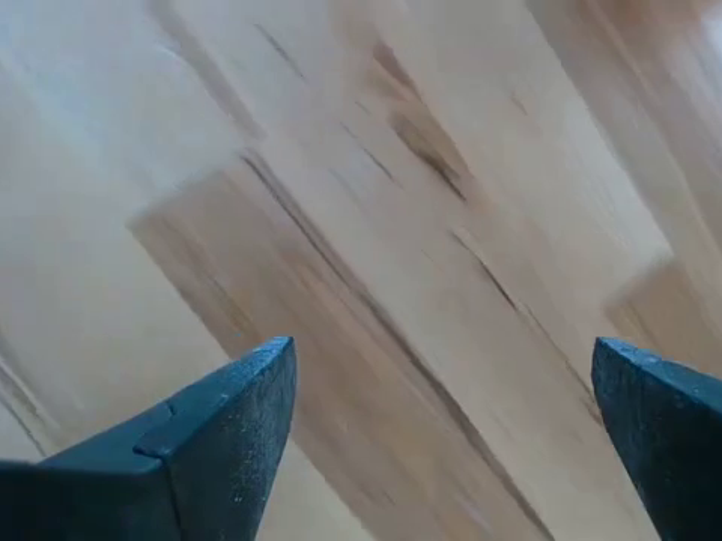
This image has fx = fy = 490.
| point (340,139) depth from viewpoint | 142 mm |
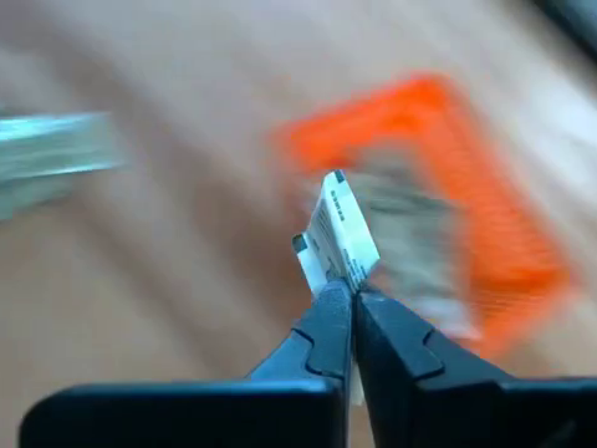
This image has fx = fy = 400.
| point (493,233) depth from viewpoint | 243 mm |
